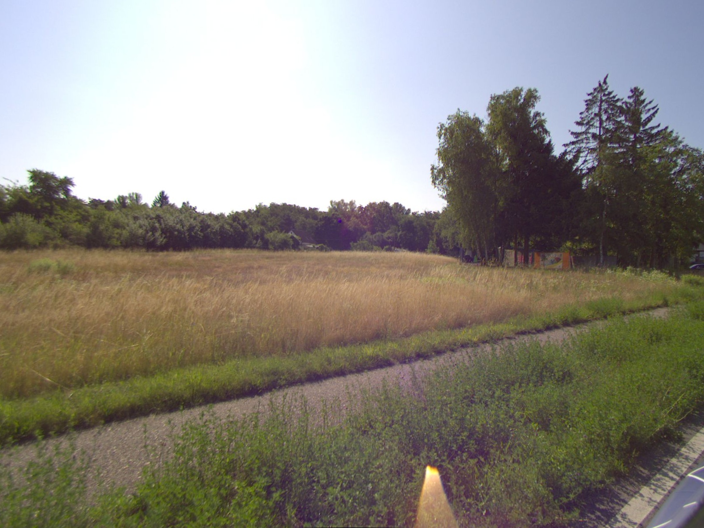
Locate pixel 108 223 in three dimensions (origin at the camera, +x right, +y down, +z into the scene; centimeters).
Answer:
(-3144, -506, 5644)

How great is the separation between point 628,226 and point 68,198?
214 feet

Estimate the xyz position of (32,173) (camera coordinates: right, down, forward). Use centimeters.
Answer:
(-4186, -1144, 5706)

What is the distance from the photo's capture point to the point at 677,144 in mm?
35772

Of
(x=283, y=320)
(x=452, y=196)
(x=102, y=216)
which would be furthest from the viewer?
(x=102, y=216)

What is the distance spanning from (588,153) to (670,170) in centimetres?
578

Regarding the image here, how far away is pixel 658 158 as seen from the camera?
3797cm

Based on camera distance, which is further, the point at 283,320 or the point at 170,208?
the point at 170,208

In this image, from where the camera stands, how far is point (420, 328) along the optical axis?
8.60 meters

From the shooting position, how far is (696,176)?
32.5 metres

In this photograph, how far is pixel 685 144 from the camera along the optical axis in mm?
36085

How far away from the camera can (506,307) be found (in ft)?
36.6

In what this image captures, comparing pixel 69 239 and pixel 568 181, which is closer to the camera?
pixel 568 181

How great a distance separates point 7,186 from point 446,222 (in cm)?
5383

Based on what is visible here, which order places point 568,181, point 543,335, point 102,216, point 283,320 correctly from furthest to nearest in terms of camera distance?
1. point 102,216
2. point 568,181
3. point 543,335
4. point 283,320

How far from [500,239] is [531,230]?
134 inches

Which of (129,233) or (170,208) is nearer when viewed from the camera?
(129,233)

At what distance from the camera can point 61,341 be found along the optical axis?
5597 mm

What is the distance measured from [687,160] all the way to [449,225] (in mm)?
20084

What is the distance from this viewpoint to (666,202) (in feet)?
114

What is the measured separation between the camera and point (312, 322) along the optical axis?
24.6 ft

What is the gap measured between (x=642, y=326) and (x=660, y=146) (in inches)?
1526

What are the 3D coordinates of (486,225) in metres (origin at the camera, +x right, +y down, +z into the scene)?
(13.49, -3.74, 43.71)
